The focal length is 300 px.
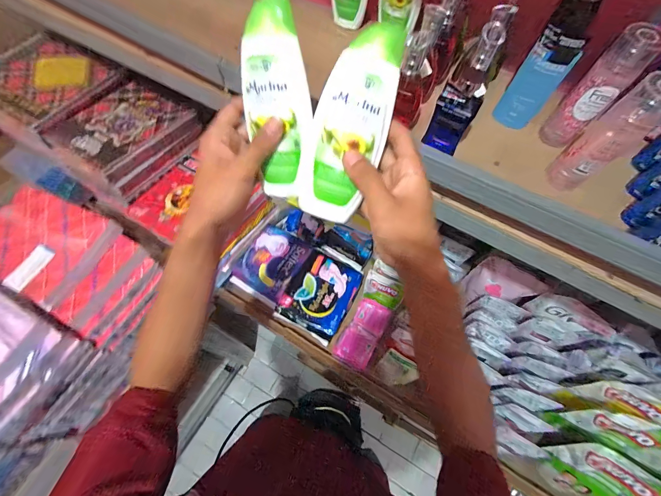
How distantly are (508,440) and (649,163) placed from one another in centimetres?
51.7

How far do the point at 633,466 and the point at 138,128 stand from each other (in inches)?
44.55

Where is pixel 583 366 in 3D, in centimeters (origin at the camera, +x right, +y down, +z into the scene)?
(55.9, 26.2, 66.0)

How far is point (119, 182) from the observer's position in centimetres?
63.5

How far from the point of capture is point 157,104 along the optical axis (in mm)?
704

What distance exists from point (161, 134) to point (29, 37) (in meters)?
0.428

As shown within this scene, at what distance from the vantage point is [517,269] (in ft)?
2.133

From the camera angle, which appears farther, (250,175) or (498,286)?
(498,286)

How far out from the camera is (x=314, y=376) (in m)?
1.422

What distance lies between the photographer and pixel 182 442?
120.5 centimetres

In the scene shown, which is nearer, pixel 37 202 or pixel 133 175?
pixel 37 202

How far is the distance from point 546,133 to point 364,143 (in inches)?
13.72

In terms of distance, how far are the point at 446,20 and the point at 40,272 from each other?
0.721 meters

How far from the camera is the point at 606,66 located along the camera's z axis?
35.3 centimetres

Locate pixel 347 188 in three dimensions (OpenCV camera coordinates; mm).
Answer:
(16, -56, 280)

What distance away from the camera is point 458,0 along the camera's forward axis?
1.292 ft

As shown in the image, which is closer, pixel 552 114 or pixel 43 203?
pixel 552 114

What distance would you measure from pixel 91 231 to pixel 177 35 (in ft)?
2.519

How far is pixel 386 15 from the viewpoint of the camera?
489 mm

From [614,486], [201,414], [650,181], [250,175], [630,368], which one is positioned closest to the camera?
[250,175]

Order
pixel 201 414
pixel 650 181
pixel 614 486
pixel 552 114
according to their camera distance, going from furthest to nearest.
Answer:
pixel 201 414 → pixel 614 486 → pixel 552 114 → pixel 650 181

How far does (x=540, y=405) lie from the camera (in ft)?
1.896

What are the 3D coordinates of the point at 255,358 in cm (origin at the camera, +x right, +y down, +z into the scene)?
(-36.0, 53.0, 143.3)
